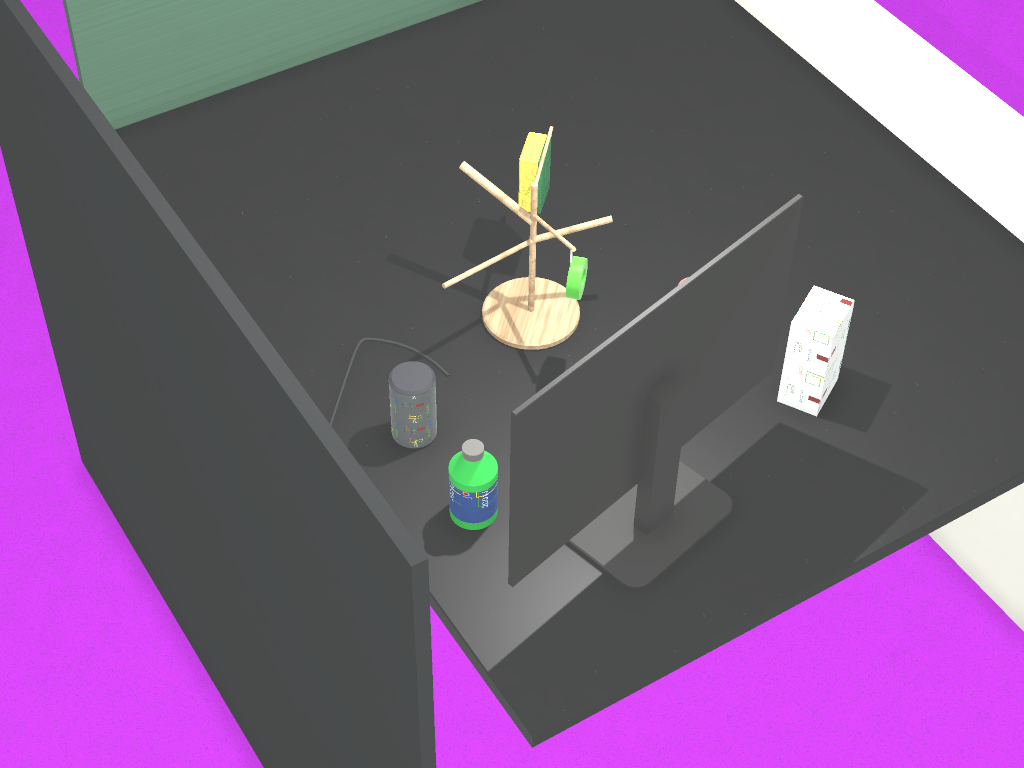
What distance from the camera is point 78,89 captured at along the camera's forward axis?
2.343m

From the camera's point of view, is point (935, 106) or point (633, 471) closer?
point (633, 471)

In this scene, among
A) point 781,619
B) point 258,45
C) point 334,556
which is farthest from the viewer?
point 781,619

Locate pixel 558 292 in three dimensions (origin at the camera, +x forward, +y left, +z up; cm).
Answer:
(276.1, -7.3, 14.3)

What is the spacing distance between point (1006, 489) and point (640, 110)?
0.970 m

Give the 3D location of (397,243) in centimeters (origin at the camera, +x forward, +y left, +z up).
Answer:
(285.4, 18.5, 22.8)

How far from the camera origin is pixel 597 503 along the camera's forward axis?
91.58 inches

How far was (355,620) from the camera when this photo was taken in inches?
82.92

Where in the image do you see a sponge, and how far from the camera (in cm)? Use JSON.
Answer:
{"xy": [531, 170], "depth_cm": 259.9}

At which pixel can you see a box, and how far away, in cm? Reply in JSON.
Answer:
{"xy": [815, 350], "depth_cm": 251.9}

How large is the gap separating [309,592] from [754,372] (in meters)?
0.703

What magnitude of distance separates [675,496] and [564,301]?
1.359ft

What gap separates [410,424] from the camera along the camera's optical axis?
2514mm

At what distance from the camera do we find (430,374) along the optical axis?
2491 millimetres

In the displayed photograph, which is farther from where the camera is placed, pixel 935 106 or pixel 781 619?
pixel 781 619

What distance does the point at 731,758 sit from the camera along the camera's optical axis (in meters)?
3.113

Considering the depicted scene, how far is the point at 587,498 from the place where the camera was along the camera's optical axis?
229.4 cm

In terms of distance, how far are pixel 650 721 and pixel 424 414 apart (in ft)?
3.089

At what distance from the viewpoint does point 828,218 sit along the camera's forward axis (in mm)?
2907
